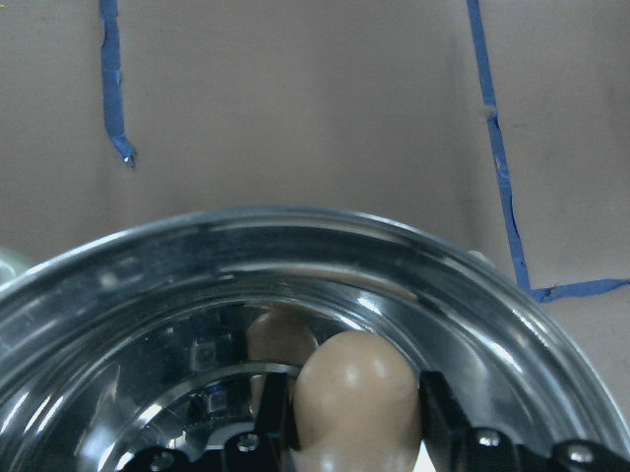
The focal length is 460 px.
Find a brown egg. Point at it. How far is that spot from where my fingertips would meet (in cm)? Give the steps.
Where the fingertips would meet: at (352, 400), depth: about 16.0 cm
Brown egg: at (355, 397), depth: about 13.0 cm
Forward = object depth - fingertip depth = 13.0 - 16.0 = -3.0 cm
Right of the fingertips: about -0.1 cm
Down from the fingertips: about -1.2 cm
Straight-line distance = sqrt(forward^2 + right^2 + down^2) = sqrt((-3.0)^2 + (-0.1)^2 + (-1.2)^2) = 3.2 cm
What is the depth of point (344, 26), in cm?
28.5
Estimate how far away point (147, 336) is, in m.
0.156
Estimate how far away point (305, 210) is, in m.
0.133
